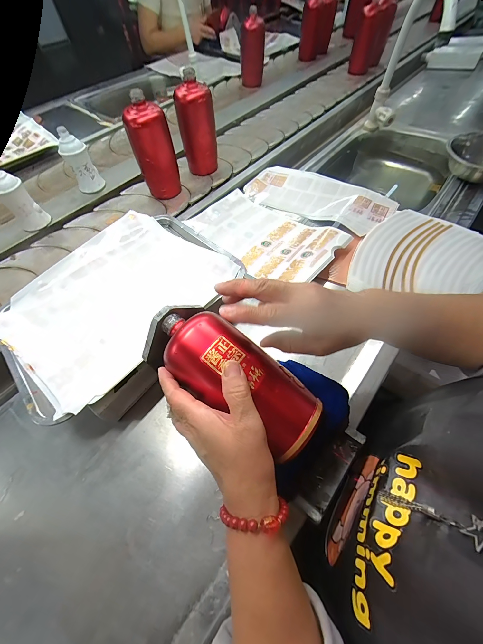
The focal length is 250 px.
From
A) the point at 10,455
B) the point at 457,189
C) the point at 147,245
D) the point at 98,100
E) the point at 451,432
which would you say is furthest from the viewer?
the point at 98,100

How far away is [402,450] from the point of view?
0.723 ft

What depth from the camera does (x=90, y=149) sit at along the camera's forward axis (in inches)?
31.03

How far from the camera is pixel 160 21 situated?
1.330m

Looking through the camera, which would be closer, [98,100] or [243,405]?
[243,405]

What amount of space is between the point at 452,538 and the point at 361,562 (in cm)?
7.6

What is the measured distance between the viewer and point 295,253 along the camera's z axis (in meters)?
0.474

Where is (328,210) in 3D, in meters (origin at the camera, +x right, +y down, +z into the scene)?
(0.189, -0.242, 0.540)

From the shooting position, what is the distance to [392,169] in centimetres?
73.3

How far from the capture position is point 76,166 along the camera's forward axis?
0.565 meters

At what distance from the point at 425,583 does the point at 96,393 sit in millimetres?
323

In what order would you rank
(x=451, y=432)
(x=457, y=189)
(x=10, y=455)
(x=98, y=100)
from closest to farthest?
1. (x=451, y=432)
2. (x=10, y=455)
3. (x=457, y=189)
4. (x=98, y=100)

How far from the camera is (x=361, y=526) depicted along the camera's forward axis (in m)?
0.214

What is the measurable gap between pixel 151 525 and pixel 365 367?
332 millimetres

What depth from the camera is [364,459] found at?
1.056 feet

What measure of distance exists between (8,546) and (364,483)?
42.0cm

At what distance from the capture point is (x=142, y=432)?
1.120ft

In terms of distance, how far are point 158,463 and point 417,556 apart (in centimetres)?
27.1

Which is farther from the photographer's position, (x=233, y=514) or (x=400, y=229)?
(x=400, y=229)

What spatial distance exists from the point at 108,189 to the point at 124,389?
1.812ft

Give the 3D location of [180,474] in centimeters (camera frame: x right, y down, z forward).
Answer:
(-7.6, 18.8, 30.9)

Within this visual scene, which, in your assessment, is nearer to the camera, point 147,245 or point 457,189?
point 147,245

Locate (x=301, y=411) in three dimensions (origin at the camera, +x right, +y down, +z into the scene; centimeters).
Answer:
(5.9, 8.8, 24.5)
